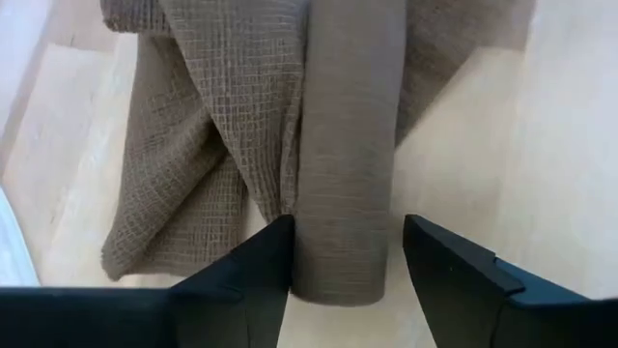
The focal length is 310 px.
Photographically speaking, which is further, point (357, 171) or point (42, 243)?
point (42, 243)

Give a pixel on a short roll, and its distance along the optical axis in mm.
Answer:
[344, 145], 96 mm

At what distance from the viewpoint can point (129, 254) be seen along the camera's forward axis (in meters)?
0.114

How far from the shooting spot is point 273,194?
0.374 ft

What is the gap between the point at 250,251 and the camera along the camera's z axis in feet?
0.249

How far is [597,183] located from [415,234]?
0.070 meters

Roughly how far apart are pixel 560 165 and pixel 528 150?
1.1 centimetres

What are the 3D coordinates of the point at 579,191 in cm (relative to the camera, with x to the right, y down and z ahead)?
(9.2, 0.5, 10.6)

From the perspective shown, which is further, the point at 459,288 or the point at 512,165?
the point at 512,165

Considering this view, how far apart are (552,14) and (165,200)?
15.8cm

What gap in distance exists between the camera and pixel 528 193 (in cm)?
10.9

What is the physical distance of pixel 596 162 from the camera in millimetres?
106

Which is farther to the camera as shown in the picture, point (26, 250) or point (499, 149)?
point (26, 250)

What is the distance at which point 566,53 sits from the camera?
4.42 inches

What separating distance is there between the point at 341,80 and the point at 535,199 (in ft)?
0.260

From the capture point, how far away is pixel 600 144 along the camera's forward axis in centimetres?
10.6

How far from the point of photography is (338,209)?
0.310ft

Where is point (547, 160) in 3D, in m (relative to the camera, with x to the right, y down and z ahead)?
(0.083, -0.006, 0.109)
